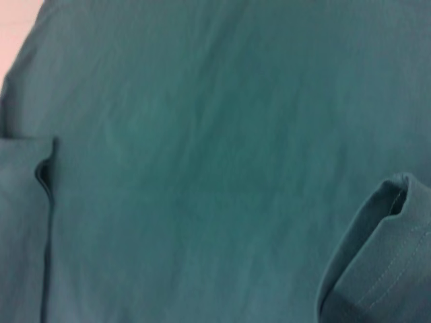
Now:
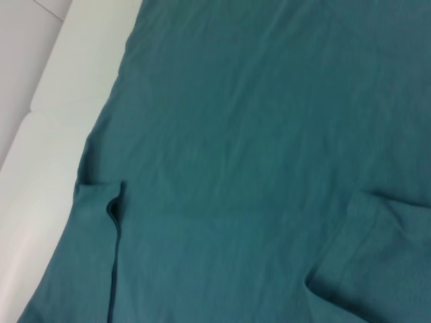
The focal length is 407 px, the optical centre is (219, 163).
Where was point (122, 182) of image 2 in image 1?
[55, 139]
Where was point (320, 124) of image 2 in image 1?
[324, 87]
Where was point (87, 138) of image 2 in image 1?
[5, 77]
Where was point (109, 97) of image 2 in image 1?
[34, 24]
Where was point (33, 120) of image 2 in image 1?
out of view
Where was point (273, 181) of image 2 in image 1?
[261, 155]
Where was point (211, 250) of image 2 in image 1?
[179, 236]
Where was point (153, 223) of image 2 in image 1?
[100, 196]
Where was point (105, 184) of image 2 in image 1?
[31, 140]
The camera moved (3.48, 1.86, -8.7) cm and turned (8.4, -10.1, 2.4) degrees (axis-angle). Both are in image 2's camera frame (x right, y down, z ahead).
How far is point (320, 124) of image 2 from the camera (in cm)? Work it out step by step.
Same point in image 1: (324, 87)
Lens distortion: small
Without the rotation = (324, 87) rotated by (-8.4, 10.1, -2.4) degrees = (400, 139)
Parallax in x = 400 - 320 = 80 px
Pixels from centre = 400 - 219 = 181 px
Depth = (focal length × move right - pixels from centre × move ahead) / parallax = (407 × 3.48 - 181 × (-8.7)) / 80 = (1416.36 - (-1574.7)) / 80 = 2991.06 / 80 = 37.4 cm
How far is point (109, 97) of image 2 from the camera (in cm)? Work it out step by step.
Same point in image 1: (34, 24)
Lens distortion: small
Without the rotation = (34, 24) rotated by (-8.4, 10.1, -2.4) degrees = (116, 100)
Parallax in x = 116 - 109 = 7 px, too small to triangulate
Depth by eye ≈ 63.5 cm
